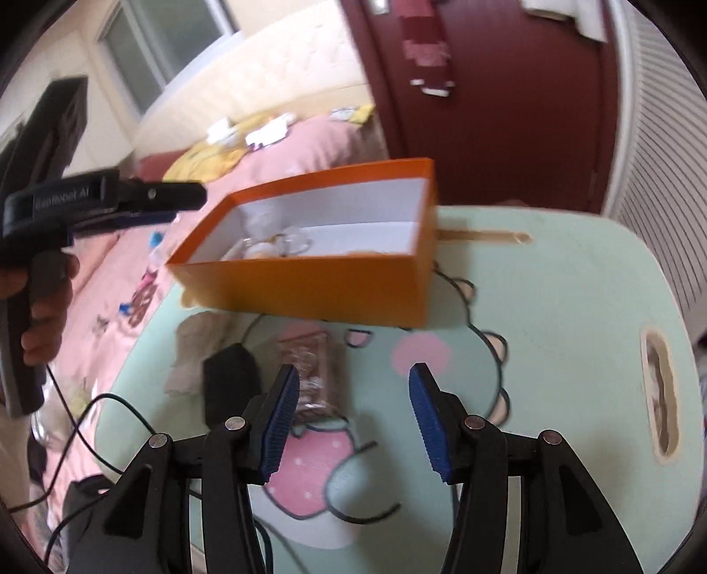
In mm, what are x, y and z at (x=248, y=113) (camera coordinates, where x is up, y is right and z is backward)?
(798, -448, -899)

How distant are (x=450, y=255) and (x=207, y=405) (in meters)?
0.219

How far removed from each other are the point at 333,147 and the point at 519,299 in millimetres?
640

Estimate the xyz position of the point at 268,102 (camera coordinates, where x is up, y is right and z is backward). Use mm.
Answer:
(784, -333, -831)

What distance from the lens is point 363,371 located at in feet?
0.568

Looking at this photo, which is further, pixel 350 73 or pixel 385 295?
pixel 350 73

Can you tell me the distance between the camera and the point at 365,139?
757mm

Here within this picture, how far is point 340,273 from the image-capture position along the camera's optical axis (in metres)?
0.157

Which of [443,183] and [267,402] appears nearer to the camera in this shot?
[267,402]

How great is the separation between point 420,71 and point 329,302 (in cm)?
80.0

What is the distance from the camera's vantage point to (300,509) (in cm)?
12.1

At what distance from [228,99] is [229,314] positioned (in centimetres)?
115.3

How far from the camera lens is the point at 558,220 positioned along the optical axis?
0.208m

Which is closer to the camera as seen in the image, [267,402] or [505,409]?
[267,402]

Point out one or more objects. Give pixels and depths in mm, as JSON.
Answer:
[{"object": "black block", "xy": [229, 379], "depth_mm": 162}, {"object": "orange box", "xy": [309, 282], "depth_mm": 172}, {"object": "pale green table", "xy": [552, 309], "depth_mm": 157}]

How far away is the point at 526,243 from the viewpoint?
20.2 centimetres

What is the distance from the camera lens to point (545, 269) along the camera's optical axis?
18.0cm

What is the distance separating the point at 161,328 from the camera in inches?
10.95
